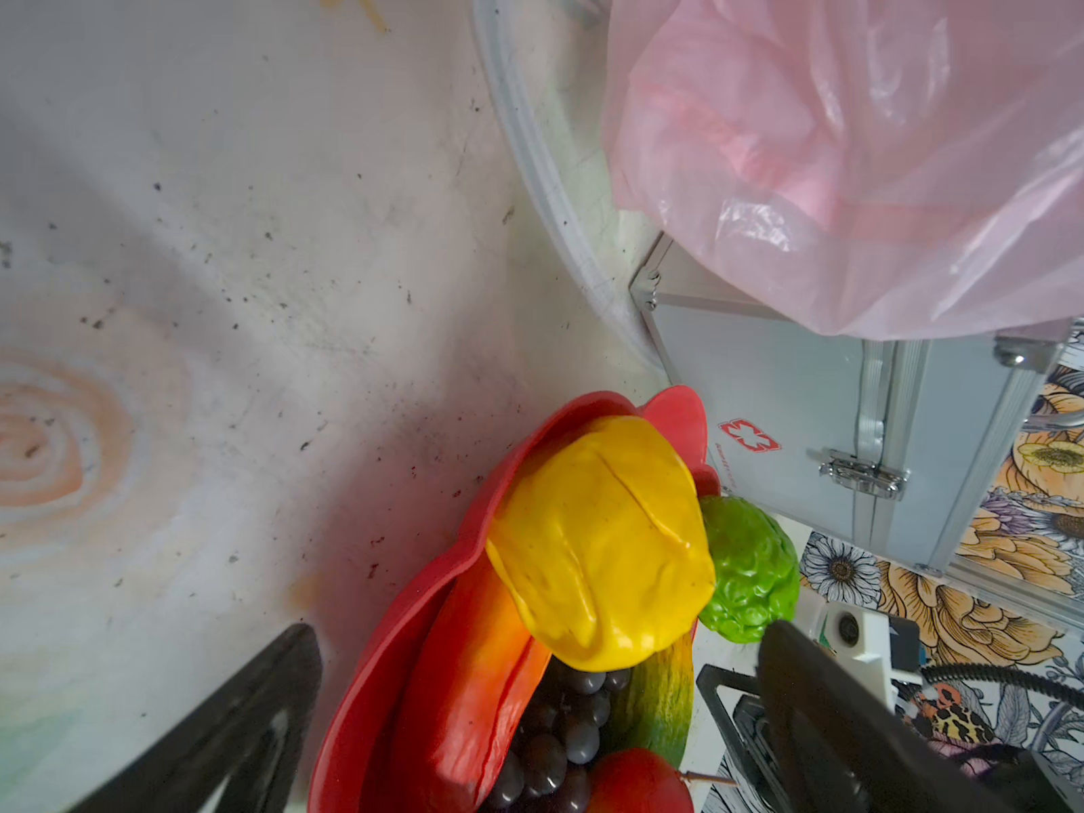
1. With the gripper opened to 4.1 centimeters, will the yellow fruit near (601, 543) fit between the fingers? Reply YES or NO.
NO
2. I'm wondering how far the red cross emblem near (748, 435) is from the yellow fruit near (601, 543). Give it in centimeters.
Approximately 20.1 centimeters
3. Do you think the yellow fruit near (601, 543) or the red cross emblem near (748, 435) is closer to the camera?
The yellow fruit
